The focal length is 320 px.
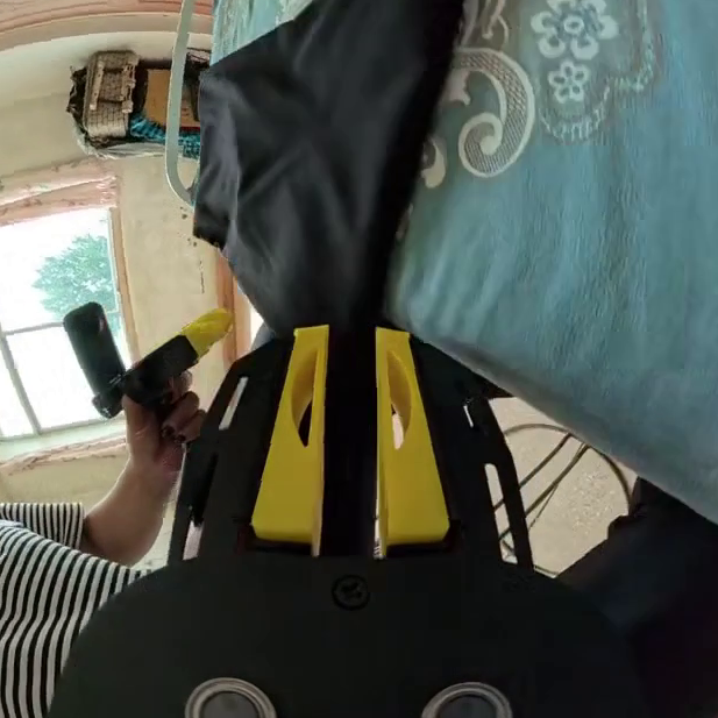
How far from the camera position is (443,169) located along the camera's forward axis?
166 millimetres

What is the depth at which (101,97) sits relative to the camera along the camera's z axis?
1320 millimetres

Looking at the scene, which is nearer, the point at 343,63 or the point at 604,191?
the point at 604,191

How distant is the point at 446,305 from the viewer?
18.3 cm

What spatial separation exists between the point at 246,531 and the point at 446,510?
43 millimetres

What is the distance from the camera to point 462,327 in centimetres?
17.6

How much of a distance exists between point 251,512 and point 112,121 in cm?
280.0

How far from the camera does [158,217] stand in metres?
2.709

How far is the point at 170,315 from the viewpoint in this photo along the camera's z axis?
3.254 meters

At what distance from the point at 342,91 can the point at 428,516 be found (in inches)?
10.75

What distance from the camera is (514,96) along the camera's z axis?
0.118 metres

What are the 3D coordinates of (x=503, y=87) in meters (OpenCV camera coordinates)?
(0.076, -0.136, 0.121)

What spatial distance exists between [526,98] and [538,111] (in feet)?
0.034

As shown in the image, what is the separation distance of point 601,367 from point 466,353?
7.6cm

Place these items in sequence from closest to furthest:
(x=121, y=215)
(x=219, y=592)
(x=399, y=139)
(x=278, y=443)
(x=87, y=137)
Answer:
(x=219, y=592) < (x=278, y=443) < (x=399, y=139) < (x=87, y=137) < (x=121, y=215)

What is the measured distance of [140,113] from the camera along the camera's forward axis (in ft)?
5.322

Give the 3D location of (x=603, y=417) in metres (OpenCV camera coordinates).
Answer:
(0.109, 0.027, 0.122)

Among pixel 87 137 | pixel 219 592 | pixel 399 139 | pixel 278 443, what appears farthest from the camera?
pixel 87 137

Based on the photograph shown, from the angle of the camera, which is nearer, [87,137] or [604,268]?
[604,268]

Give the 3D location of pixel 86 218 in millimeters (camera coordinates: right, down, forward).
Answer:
(-2715, -1370, 2351)

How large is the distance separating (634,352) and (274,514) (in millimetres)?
136

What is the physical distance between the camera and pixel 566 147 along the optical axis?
10.8 cm

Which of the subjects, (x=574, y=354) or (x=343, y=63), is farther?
(x=343, y=63)
